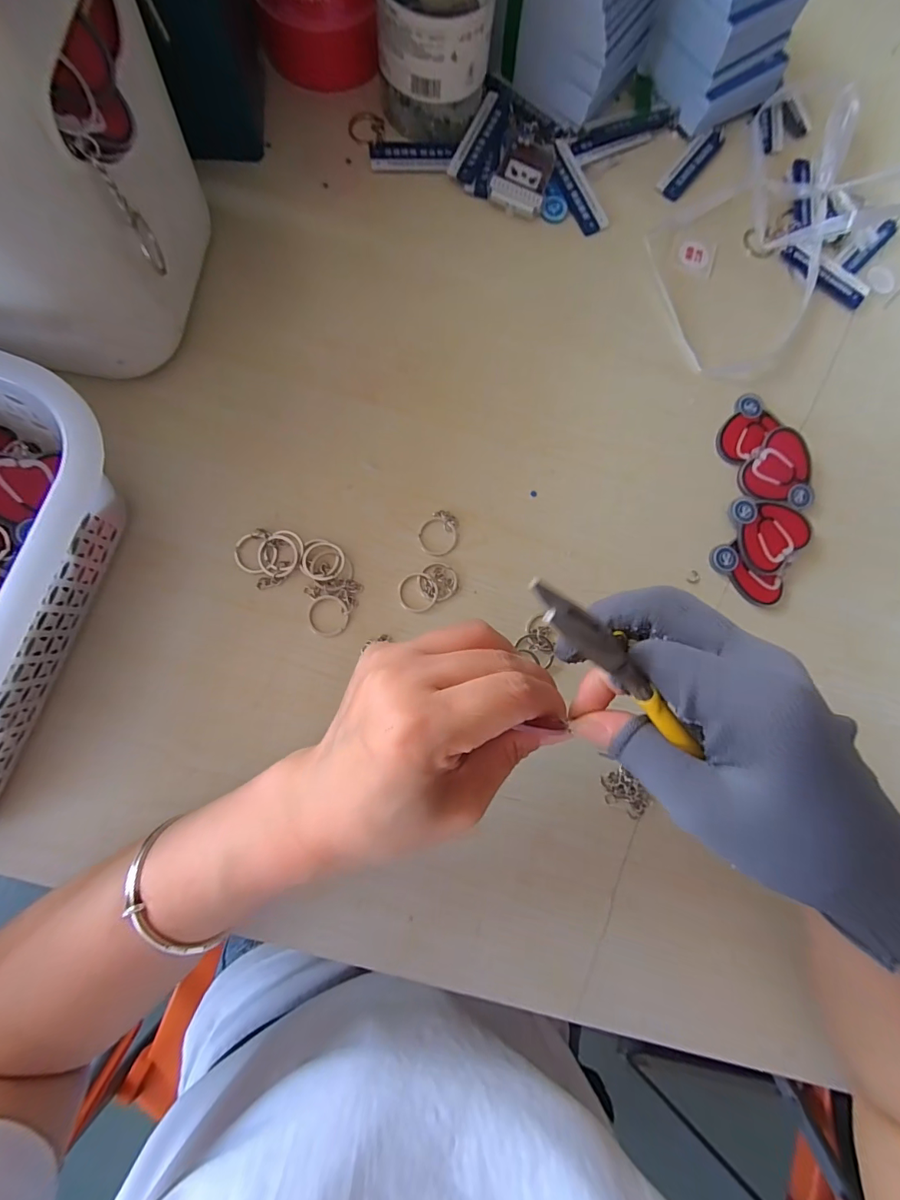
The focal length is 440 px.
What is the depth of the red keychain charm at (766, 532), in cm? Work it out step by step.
Endpoints: (736, 537), (811, 537)
Real size ≈ 5.0 cm
Size in the image = 811 - 736 = 75 px
Depth = focal length * real size / size in the image = 440 * 5.0 / 75 = 29.3 cm
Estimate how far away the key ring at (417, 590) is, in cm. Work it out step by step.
Endpoints: (417, 573), (417, 613)
Real size ≈ 2.5 cm
Size in the image = 613 - 573 = 40 px
Depth = focal length * real size / size in the image = 440 * 2.5 / 40 = 27.5 cm
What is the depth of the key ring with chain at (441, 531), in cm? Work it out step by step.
Endpoints: (440, 510), (439, 558)
Real size ≈ 3.0 cm
Size in the image = sqrt((440 - 439)^2 + (558 - 510)^2) = 48 px
Depth = focal length * real size / size in the image = 440 * 3.0 / 48 = 27.5 cm
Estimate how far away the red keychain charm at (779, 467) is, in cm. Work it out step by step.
Endpoints: (780, 427), (779, 503)
Real size ≈ 5.2 cm
Size in the image = sqrt((780 - 779)^2 + (503 - 427)^2) = 76 px
Depth = focal length * real size / size in the image = 440 * 5.2 / 76 = 30.1 cm
